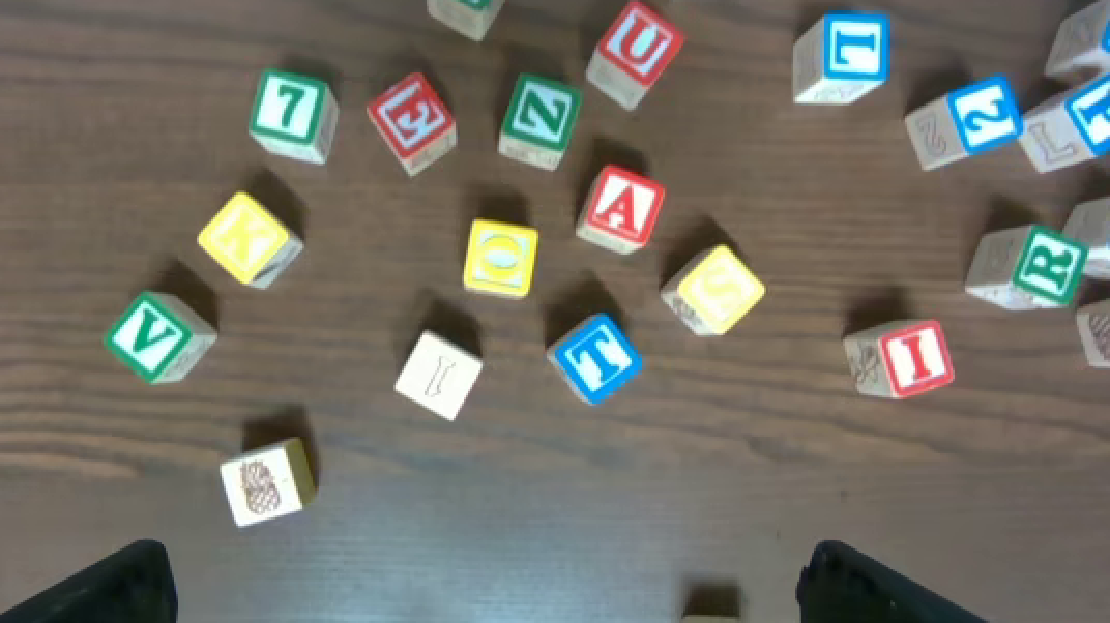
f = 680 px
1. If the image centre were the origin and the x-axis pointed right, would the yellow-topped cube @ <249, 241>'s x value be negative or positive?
negative
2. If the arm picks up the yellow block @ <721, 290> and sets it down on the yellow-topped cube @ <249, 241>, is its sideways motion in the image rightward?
no
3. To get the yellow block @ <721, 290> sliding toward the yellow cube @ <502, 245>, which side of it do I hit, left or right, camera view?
right
